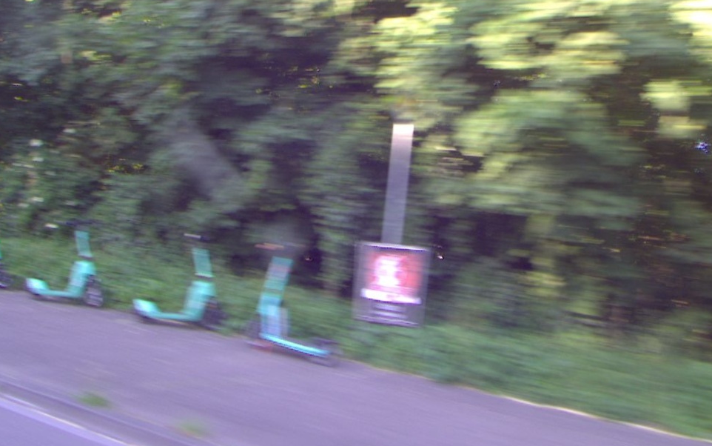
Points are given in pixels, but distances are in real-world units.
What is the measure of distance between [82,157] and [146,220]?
105 inches

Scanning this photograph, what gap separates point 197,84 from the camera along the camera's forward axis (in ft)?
33.0

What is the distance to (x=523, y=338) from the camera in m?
8.78

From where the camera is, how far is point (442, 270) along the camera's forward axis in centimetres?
986

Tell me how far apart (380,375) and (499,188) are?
2565 millimetres

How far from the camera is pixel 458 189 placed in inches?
329

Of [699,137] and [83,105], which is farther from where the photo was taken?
[83,105]

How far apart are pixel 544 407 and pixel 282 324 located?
2.98 m

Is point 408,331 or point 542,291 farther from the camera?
point 542,291

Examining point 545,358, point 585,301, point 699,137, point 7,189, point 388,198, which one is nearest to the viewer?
point 699,137

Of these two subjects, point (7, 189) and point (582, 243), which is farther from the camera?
point (7, 189)

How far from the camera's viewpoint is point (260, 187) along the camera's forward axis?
10618 millimetres

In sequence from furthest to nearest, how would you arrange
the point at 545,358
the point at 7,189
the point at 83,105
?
the point at 83,105 > the point at 7,189 > the point at 545,358

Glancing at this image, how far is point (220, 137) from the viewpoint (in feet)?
40.9

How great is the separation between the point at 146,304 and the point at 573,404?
5419 mm

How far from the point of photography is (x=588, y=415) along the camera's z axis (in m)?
6.74

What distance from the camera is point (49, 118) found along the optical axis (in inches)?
563

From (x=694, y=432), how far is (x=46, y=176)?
1126cm

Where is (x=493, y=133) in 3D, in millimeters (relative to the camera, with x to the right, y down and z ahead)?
(1433, -890, 7638)

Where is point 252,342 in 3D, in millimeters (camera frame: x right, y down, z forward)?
(-1189, 1322, 8330)

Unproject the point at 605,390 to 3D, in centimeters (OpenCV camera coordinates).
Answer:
(242, 156, 698)

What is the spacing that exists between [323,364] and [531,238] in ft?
9.39

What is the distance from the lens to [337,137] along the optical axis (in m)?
8.46
